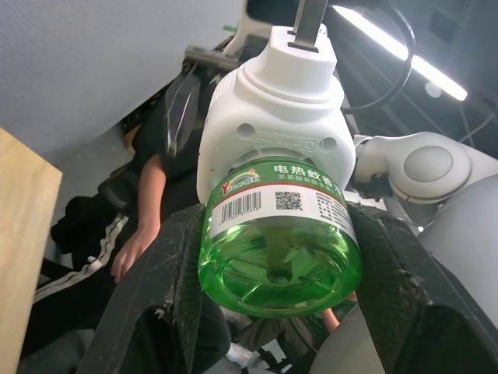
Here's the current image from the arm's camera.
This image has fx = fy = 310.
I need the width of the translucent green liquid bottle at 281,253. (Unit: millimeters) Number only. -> 38
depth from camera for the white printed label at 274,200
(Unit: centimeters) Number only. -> 7.2
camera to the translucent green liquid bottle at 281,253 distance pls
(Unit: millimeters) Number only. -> 76
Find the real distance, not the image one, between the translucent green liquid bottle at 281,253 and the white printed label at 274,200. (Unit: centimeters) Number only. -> 1.4
